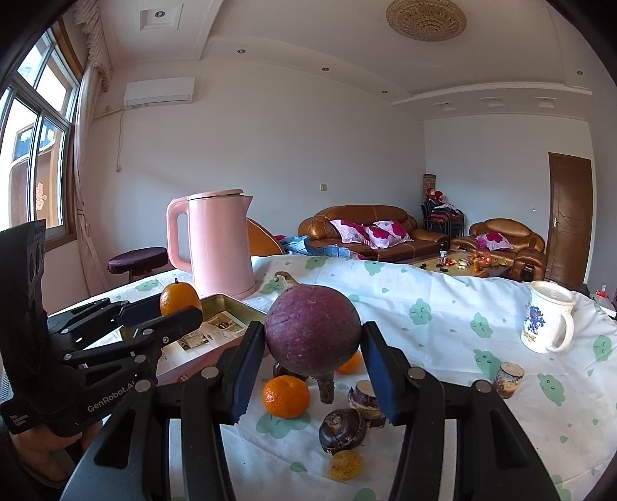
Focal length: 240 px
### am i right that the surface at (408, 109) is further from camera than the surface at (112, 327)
Yep

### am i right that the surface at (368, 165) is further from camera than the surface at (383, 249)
Yep

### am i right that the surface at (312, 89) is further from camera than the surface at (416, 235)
Nope

